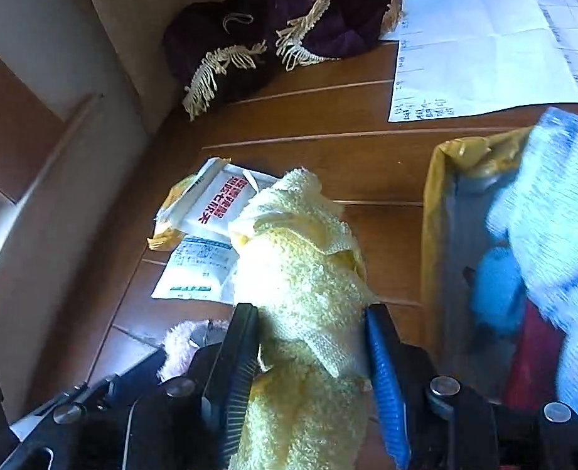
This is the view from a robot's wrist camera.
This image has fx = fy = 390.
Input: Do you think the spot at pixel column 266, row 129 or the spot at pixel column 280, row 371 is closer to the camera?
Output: The spot at pixel column 280, row 371.
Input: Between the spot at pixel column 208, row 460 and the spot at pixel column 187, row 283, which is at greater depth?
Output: The spot at pixel column 187, row 283 is more distant.
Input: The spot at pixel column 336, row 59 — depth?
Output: That's 35.0cm.
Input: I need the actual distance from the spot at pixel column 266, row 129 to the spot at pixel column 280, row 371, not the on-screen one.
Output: Around 26.6cm.
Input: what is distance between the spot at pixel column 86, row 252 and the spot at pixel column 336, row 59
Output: They're about 33.0cm apart.
